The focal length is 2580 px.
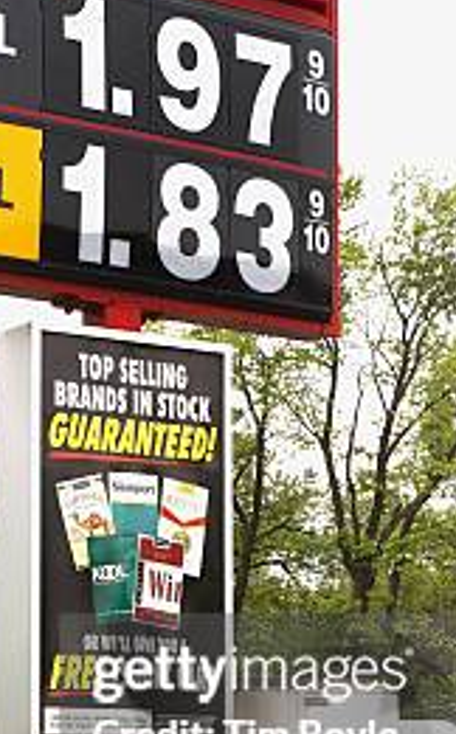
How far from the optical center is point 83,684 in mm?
11478

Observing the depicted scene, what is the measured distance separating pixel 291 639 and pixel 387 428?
5.84 metres

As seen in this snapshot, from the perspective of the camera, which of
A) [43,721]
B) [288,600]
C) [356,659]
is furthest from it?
[288,600]

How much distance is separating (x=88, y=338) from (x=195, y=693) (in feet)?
5.62

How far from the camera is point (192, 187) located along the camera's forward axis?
1228 cm

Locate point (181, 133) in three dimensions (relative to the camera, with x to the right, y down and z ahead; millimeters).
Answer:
(-221, -1113, 12302)

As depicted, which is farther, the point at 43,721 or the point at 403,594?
the point at 403,594

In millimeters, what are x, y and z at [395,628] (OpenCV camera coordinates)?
(3768, 5890, 57907)

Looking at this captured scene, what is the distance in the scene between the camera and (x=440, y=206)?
61633 millimetres

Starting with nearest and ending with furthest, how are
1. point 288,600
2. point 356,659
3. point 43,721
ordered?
1. point 43,721
2. point 356,659
3. point 288,600

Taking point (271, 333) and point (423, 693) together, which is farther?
point (423, 693)

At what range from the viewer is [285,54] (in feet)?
42.5

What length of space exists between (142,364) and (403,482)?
162 ft

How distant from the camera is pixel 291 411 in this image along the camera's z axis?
201 ft

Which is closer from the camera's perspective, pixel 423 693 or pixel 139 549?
pixel 139 549

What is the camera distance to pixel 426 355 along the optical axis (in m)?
61.4

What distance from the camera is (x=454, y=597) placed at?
6263 centimetres

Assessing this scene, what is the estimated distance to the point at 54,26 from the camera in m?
12.1

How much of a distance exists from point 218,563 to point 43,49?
2544mm

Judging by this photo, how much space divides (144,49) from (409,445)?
162ft

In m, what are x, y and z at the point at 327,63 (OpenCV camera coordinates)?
(0.51, -1.56, 13.22)

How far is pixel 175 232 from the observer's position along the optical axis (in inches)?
481

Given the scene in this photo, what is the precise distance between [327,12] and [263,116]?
37.9 inches
